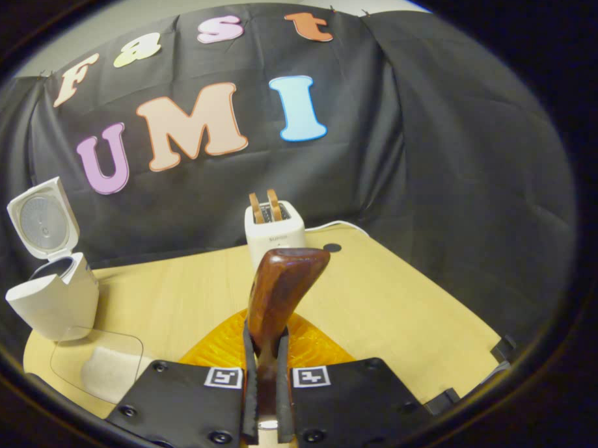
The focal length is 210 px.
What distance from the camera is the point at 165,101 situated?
19.47 inches

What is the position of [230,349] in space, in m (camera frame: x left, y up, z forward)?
(0.031, -0.072, 0.083)

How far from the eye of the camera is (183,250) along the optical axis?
0.740 meters

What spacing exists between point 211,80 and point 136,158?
42.2 cm

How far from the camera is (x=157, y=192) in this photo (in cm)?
62.2

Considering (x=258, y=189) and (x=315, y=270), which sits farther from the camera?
(x=258, y=189)

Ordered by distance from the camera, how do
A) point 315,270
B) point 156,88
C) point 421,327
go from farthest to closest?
point 156,88, point 421,327, point 315,270

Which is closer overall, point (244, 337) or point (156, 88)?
point (244, 337)

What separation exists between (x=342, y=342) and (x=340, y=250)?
343mm

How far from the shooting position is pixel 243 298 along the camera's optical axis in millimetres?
439

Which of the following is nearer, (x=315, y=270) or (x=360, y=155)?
(x=315, y=270)

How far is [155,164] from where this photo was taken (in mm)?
576

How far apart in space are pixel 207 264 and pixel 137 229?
373mm

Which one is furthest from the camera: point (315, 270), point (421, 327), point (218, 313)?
point (218, 313)

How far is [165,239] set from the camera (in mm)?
698

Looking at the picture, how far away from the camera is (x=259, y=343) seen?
9.6 centimetres

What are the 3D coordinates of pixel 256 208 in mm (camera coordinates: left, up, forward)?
(100, 42, 481)

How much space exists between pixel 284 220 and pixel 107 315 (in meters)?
0.568

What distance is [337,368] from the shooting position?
2.59 inches

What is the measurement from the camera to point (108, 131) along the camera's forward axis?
0.457 metres

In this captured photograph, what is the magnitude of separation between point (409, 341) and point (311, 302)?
23.3 centimetres

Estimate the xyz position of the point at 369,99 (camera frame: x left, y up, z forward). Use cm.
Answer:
(-30.6, 55.4, 66.4)

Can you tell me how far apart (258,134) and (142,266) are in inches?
26.51
